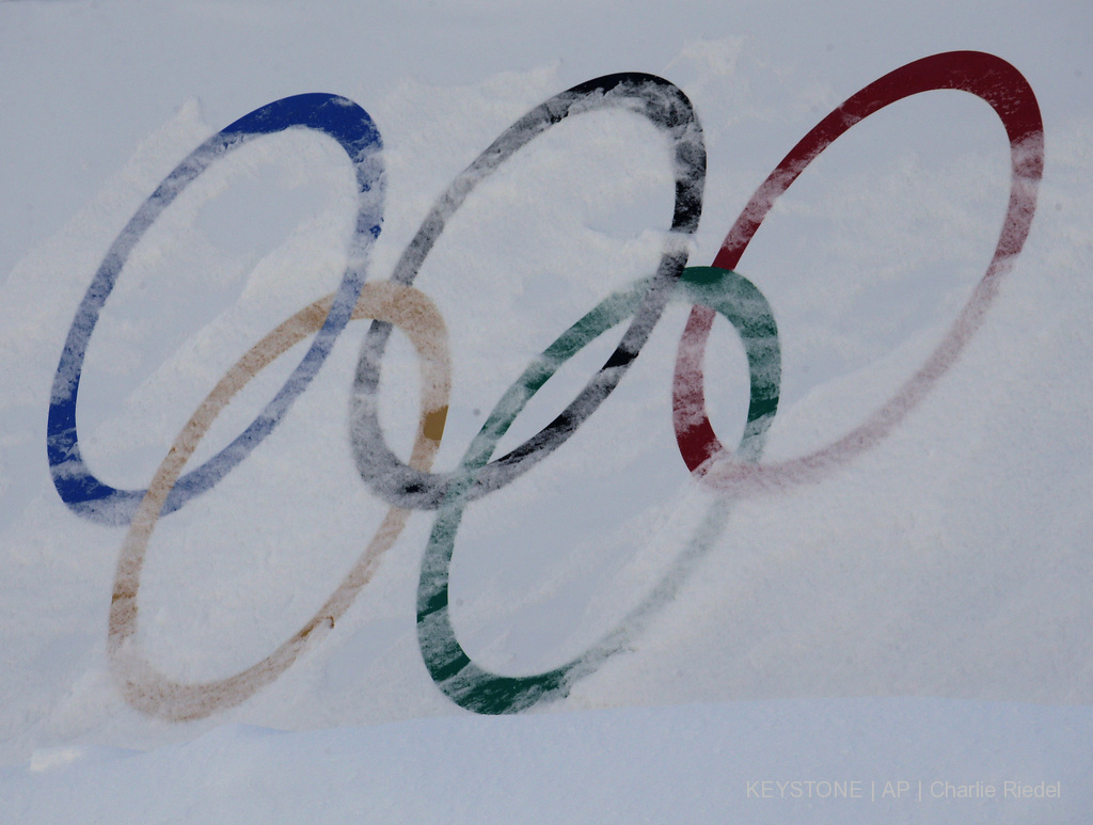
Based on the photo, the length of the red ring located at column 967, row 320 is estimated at 1.42 metres.
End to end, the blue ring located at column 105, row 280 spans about 1.50 metres.
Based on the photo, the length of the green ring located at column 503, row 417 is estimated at 1.39 metres.
